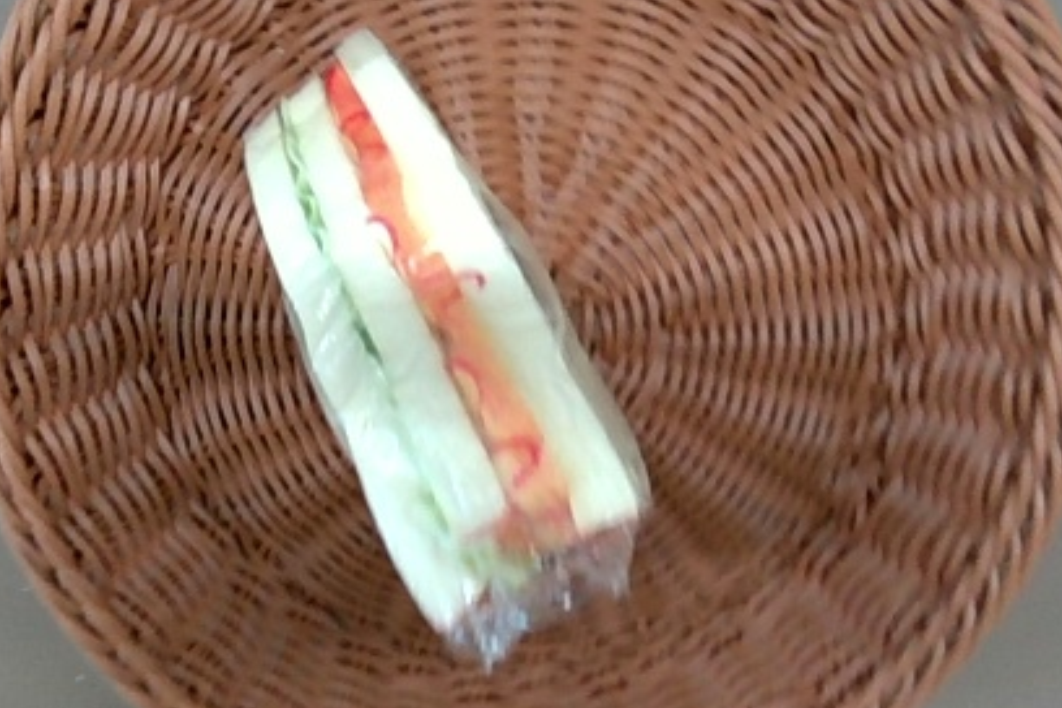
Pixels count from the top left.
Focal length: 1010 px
Prompt: To centre the basket at [831, 290] in the photo, should the camera be panned left or right?
Response: Right

Prompt: With x growing to the right, is centre_x minus the basket at [831, 290]'s x greater than zero?
Response: No

